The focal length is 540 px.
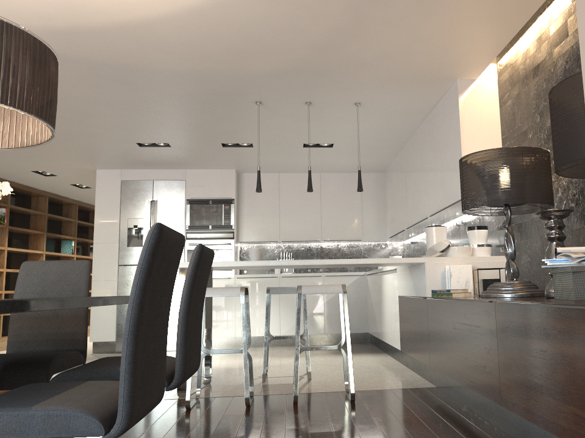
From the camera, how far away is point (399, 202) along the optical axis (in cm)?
691

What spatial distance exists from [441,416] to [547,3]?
2.81 metres

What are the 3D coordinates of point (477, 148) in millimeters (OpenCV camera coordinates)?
(1537, -582, 4319)

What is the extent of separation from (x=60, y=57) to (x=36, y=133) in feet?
6.98

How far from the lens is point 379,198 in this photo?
7.99m

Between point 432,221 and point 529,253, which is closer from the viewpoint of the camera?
point 529,253

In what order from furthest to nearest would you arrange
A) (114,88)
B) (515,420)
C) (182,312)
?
1. (114,88)
2. (515,420)
3. (182,312)

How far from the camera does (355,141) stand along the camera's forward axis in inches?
249

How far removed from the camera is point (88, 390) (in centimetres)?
166

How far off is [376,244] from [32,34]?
6.65 m

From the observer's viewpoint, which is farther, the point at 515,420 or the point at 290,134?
the point at 290,134

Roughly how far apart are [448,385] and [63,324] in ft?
8.22

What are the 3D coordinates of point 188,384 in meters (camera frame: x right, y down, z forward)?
(-0.68, 1.09, 3.64)

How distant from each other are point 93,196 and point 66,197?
50 centimetres

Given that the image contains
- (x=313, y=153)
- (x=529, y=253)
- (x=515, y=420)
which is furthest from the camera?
(x=313, y=153)

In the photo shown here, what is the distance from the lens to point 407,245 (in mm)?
7914

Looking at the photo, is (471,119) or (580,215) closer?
(580,215)

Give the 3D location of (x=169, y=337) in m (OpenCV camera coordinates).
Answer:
(-1.64, 1.60, 7.48)

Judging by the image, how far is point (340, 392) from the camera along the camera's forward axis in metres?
4.01

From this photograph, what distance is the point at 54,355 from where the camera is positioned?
267 cm

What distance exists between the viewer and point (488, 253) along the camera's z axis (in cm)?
438

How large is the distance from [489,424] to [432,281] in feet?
4.67

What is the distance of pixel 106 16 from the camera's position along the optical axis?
11.4ft
